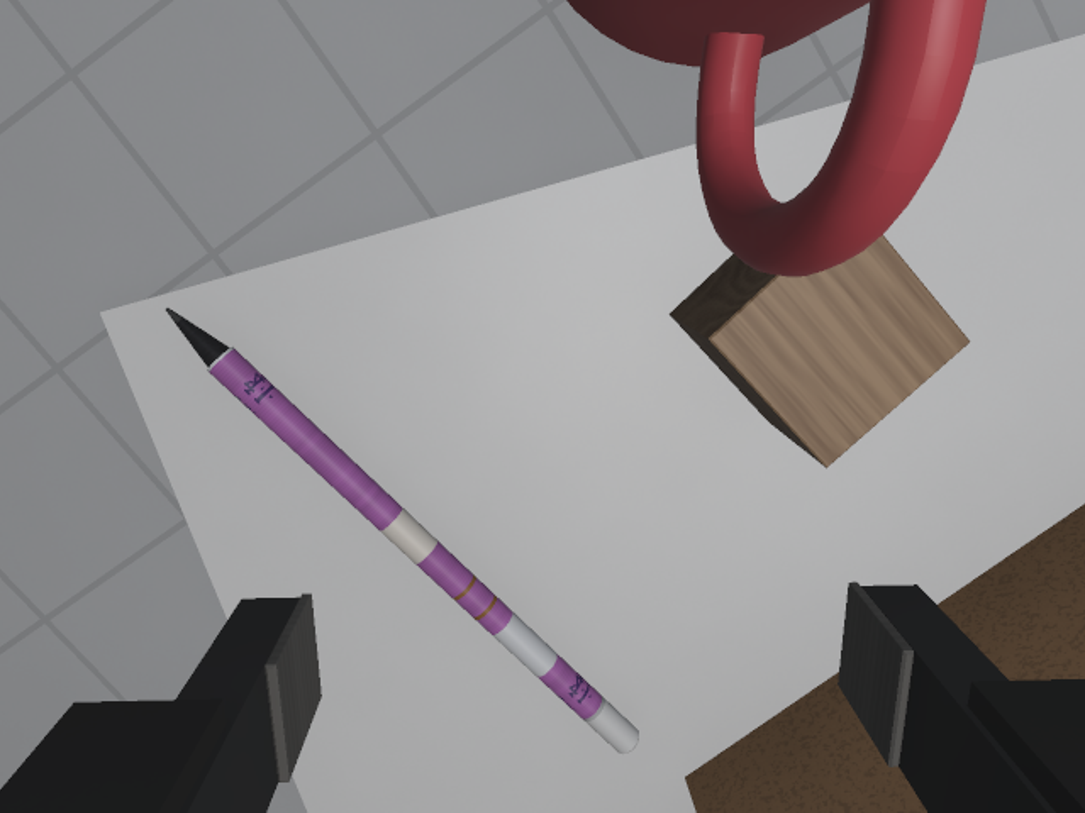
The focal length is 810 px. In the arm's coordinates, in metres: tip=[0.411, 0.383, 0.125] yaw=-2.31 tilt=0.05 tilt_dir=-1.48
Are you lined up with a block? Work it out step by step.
Block: pixel (823, 342)
Spot straight below the gripper: (565, 559)
Error right in the picture ≈ 0.043 m
Error up in the picture ≈ 0.055 m
Picture right, in the arm's axes = (cos(yaw), sin(yaw)) = (cos(-2.31), sin(-2.31)) = (-0.674, -0.739)
Picture up, in the arm's axes = (-sin(yaw), cos(yaw)) = (0.739, -0.674)
Move = error right · picture right + error up · picture up = 0.043 · (-0.674, -0.739) + 0.055 · (0.739, -0.674) = (0.012, -0.069) m
New position = tip + move = (0.411, 0.383) + (0.012, -0.069) = (0.423, 0.314) m
Distance to move = √(0.012² + (-0.069)²) = 0.070 m
Lined up (within 0.02 m)? 0.070 ≥ 0.02, so no
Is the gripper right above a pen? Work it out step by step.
Pen: pixel (407, 534)
Spot straight below the gripper: (565, 559)
Error right in the picture ≈ -0.035 m
Error up in the picture ≈ 0.010 m
Picture right, in the arm's axes = (cos(yaw), sin(yaw)) = (cos(-2.31), sin(-2.31)) = (-0.674, -0.739)
Picture up, in the arm's axes = (-sin(yaw), cos(yaw)) = (0.739, -0.674)
Move = error right · picture right + error up · picture up = -0.035 · (-0.674, -0.739) + 0.010 · (0.739, -0.674) = (0.031, 0.019) m
New position = tip + move = (0.411, 0.383) + (0.031, 0.019) = (0.442, 0.402) m
Distance to move = √(0.031² + 0.019²) = 0.036 m
Lined up (within 0.02 m)? 0.036 ≥ 0.02, so no
